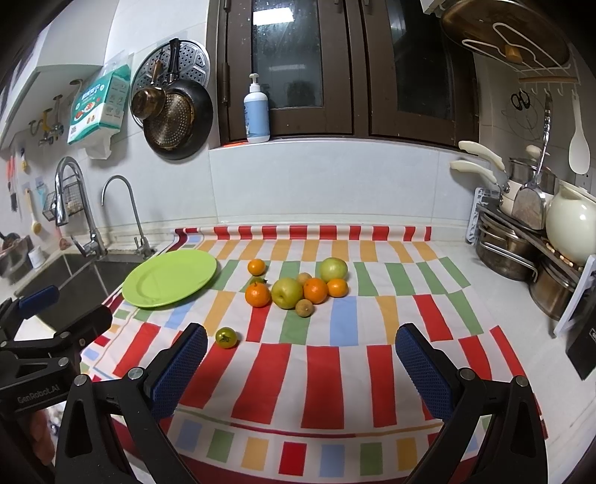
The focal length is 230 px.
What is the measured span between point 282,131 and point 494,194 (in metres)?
0.617

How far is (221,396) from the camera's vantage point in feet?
0.722

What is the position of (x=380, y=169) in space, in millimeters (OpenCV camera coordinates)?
(194, -213, 508)

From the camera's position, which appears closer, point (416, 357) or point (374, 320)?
point (416, 357)

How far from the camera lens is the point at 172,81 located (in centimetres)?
39.5

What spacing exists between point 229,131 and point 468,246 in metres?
0.752

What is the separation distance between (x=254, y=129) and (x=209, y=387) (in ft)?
1.773

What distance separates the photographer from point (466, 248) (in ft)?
1.708

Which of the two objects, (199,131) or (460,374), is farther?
(199,131)

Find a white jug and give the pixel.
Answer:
[570,223]

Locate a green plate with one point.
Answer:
(149, 294)

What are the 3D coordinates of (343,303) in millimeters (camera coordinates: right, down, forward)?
(69, 78, 366)

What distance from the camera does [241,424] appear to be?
190 millimetres

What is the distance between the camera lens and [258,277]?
15.59 inches

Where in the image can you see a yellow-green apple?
(287,293)

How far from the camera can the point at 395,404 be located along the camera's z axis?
0.661 feet

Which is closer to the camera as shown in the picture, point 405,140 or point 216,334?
point 216,334

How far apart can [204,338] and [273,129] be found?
1.922ft

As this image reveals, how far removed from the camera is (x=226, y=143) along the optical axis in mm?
568

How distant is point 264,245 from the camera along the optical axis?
57.0 centimetres
